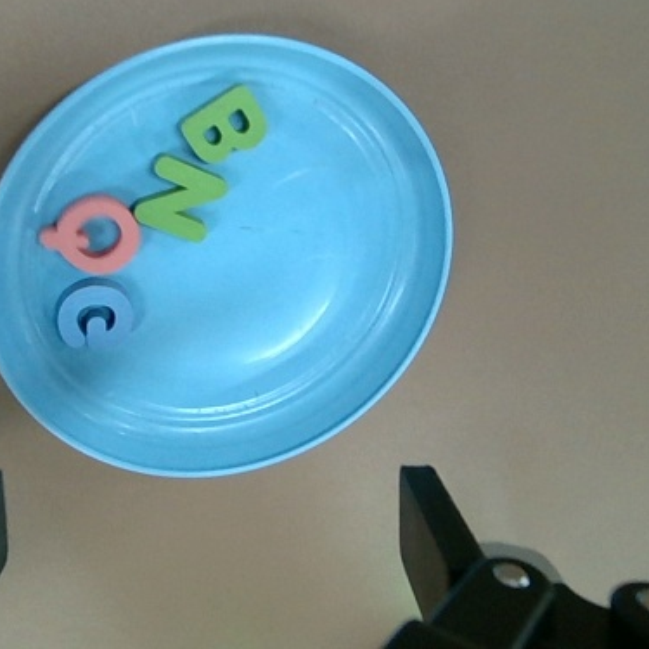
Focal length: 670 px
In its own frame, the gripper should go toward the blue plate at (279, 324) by 28 mm to the right and 2 mm up.
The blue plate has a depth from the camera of 310 mm.
